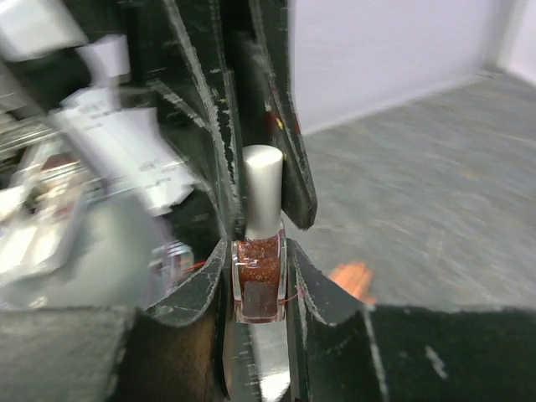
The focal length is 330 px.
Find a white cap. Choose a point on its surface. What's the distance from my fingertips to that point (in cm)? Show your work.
Where the fingertips would meet: pixel (262, 247), depth ~ 14.9 cm
White cap: pixel (262, 188), depth ~ 11.0 cm
Ahead = object depth - fingertip depth = 11.0 - 14.9 = -3.9 cm
Right of the fingertips ~ 0.1 cm
Down from the fingertips ~ -2.5 cm
Distance = sqrt(ahead**2 + right**2 + down**2) = sqrt((-3.9)**2 + 0.1**2 + (-2.5)**2) = 4.6 cm
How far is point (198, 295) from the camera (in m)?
0.087
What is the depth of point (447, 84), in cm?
76.8
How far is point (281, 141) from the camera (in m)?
0.116
